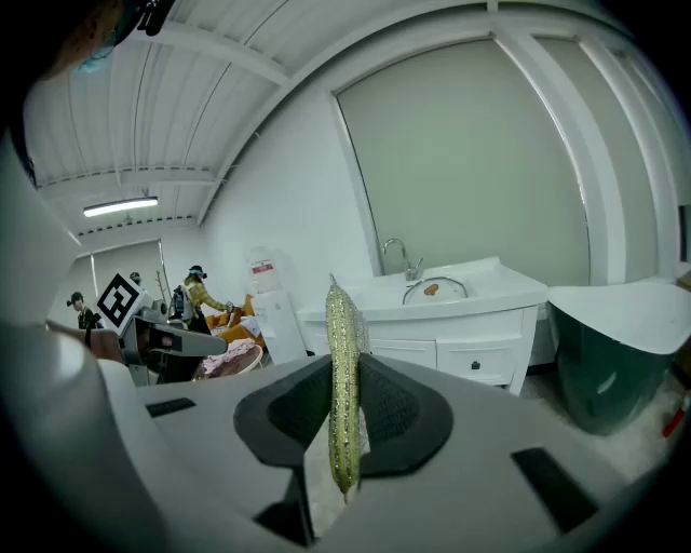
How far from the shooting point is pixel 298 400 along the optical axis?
66 millimetres

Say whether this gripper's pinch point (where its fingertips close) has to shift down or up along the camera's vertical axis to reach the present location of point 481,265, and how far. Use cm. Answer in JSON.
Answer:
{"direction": "up", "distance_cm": 11.0}

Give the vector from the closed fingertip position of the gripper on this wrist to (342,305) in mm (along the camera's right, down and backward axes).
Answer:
(4, -32, -7)

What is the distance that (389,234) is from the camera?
116.7cm

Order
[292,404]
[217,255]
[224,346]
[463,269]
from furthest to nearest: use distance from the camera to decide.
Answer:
[217,255] > [463,269] > [224,346] > [292,404]

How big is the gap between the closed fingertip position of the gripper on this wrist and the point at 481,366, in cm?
64.3

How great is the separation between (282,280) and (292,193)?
2.917 feet

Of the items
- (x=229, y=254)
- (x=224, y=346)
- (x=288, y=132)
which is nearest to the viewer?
(x=224, y=346)

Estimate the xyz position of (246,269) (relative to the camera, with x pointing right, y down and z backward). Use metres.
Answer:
(-1.443, -0.085, -2.129)

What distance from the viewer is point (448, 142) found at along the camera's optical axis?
2.668 feet

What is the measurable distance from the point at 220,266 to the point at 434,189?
362.4 centimetres

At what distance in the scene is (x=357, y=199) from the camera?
43.41 inches

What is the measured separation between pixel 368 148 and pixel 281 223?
105.4 centimetres

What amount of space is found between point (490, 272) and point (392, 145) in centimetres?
108.8

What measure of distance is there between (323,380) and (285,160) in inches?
71.99

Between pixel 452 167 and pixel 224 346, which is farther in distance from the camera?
pixel 452 167

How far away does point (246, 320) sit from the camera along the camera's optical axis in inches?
70.98

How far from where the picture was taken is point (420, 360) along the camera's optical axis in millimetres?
561

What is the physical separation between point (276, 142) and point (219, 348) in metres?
2.006

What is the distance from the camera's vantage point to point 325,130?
1.066 meters

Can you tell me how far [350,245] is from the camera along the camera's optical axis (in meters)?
1.171

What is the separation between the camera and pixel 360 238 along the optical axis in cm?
112.0

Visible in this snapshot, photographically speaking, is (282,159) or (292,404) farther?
(282,159)

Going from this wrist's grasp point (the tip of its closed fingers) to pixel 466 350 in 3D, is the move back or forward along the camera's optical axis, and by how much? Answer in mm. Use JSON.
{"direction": "forward", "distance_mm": 352}

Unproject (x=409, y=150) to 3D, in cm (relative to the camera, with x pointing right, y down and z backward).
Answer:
(44.7, -89.2, -95.8)

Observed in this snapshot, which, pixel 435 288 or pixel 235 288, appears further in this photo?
pixel 235 288

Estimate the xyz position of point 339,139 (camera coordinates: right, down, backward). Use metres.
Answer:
(-0.058, -1.032, -1.032)
